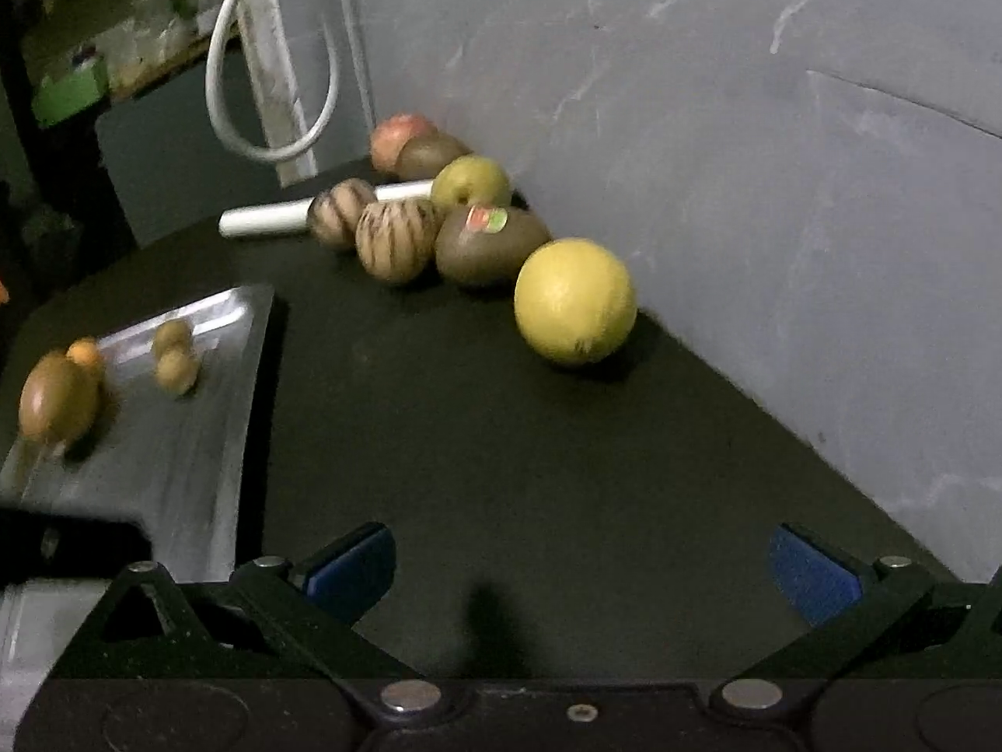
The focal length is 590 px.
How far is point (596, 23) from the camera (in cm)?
24.0
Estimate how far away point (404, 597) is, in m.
0.19
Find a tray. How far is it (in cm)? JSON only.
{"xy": [211, 411], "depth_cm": 27.0}
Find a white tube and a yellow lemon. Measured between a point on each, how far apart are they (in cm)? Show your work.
White tube: pixel (265, 217), depth ~ 41.6 cm
Yellow lemon: pixel (575, 301), depth ~ 24.8 cm
Difference across the image ~ 28.1 cm
Depth difference = 41.6 - 24.8 = 16.8 cm
Distance = sqrt(difference across the image**2 + depth difference**2) = sqrt(28.1**2 + 16.8**2) = 32.7 cm
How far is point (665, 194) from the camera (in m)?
0.26
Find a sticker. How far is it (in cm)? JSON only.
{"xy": [487, 220], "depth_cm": 30.4}
